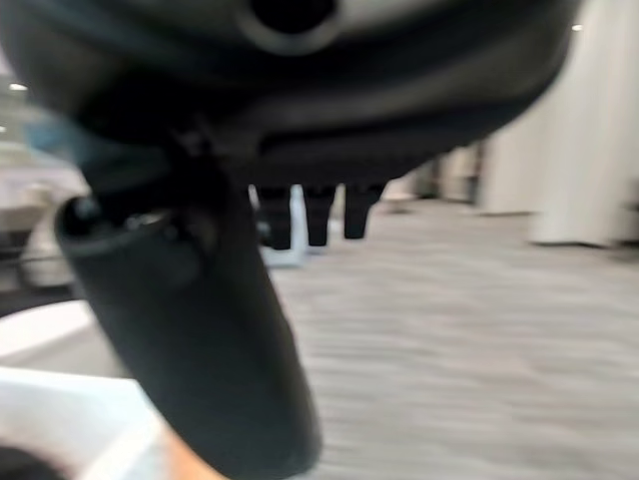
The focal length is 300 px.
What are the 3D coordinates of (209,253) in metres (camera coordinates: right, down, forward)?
(-0.026, 0.003, 0.072)

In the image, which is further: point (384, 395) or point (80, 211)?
point (384, 395)

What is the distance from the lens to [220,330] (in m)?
0.08

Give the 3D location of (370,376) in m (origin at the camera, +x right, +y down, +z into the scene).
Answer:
(0.172, 0.463, 1.011)

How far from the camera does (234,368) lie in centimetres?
8.9

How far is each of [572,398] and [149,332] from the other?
117.6 cm

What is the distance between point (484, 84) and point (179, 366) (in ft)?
0.30

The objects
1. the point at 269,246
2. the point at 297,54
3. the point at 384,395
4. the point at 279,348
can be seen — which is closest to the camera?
the point at 297,54

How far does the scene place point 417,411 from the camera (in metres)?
0.85

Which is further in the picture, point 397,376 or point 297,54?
point 397,376

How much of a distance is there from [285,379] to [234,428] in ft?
0.07

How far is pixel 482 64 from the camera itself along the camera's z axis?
46 millimetres

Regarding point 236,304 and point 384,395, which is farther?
point 384,395

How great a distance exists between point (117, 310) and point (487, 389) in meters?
1.10

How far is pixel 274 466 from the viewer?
4.16 inches

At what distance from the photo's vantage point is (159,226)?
6.4 centimetres

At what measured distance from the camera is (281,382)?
0.322 feet

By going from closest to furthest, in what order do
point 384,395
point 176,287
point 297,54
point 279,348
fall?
point 297,54 → point 176,287 → point 279,348 → point 384,395

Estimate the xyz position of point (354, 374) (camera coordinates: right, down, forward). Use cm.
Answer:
(12.0, 46.5, 103.0)

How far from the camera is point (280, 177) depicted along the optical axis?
0.228 feet

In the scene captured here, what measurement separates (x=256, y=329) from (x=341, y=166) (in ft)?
0.17

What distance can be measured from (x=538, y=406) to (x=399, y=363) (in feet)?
1.33

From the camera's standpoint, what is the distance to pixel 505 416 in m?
0.81
